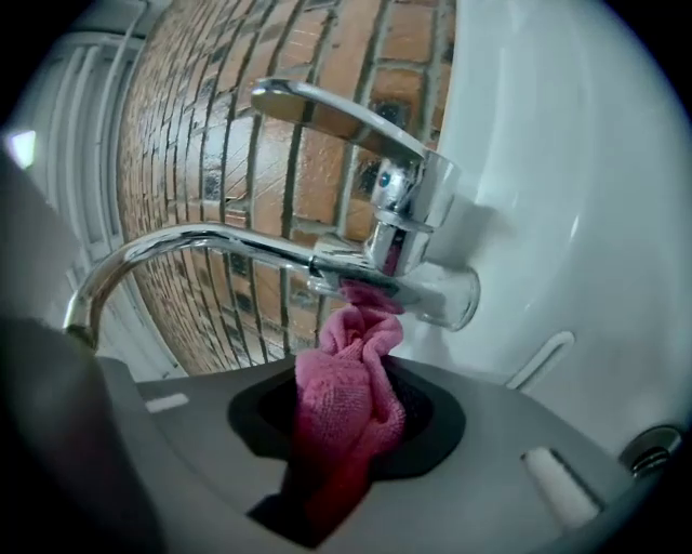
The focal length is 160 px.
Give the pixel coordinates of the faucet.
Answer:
(388, 243)

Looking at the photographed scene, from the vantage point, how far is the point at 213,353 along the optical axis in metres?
0.45

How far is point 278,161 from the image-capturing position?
15.5 centimetres

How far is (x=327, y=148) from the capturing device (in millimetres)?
139

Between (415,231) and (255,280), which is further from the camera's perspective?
(255,280)

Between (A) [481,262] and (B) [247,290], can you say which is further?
(B) [247,290]

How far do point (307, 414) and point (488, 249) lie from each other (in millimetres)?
129

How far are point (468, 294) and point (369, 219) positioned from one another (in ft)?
0.37

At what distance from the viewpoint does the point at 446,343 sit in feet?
0.34

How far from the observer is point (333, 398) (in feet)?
0.20

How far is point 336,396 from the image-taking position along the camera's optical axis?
0.207 ft

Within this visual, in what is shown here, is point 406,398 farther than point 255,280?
No

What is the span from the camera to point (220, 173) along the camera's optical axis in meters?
0.18

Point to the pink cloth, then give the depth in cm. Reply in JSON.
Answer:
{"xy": [349, 395], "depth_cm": 6.6}

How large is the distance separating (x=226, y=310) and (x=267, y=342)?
11.4cm

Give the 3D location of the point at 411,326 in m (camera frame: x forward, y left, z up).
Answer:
(0.143, -0.059, -0.048)

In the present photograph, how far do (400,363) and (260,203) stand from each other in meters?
0.22

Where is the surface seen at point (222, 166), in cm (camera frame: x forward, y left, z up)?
(17.1, 18.0, 15.5)

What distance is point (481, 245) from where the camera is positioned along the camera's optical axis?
0.275 feet
